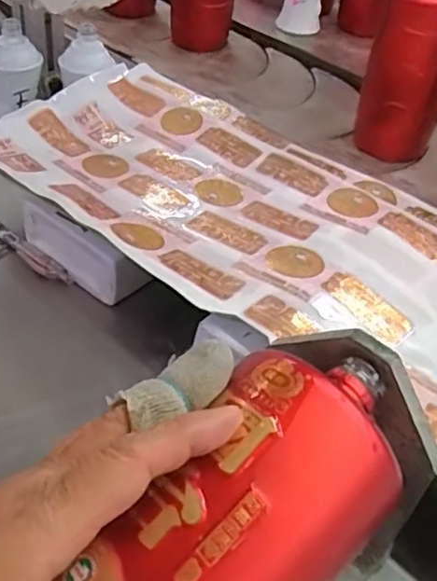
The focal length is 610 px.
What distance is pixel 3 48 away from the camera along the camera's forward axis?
56.2 centimetres

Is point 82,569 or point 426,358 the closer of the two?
point 82,569

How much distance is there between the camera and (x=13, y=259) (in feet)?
1.62

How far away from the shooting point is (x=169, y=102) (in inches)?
23.32

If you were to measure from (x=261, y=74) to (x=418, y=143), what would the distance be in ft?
0.76

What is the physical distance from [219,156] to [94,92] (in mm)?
144

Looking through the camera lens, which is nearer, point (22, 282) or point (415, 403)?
point (415, 403)

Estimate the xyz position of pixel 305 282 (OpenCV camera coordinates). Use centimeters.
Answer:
(5.9, -0.6, 42.1)

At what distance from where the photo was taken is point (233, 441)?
235mm

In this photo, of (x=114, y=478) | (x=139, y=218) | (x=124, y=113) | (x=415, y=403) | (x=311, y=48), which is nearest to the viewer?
(x=114, y=478)

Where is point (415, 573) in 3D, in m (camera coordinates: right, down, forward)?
(0.106, 0.152, 0.356)

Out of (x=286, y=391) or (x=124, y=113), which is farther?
(x=124, y=113)

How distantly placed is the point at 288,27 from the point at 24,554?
30.11 inches

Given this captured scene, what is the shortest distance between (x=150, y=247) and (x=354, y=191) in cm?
19.1

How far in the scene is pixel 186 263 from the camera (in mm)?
425

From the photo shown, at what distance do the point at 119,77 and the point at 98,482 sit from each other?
1.580 feet

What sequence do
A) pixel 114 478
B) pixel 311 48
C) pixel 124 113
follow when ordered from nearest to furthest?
pixel 114 478, pixel 124 113, pixel 311 48

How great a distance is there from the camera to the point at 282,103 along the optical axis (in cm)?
70.7

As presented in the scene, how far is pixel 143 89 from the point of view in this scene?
60.1 centimetres

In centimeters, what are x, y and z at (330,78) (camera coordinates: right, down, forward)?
(13.7, -26.0, 73.7)

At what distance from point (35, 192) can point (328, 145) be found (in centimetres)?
31.4

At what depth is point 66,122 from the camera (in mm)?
546

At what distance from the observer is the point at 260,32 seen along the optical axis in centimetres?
79.3
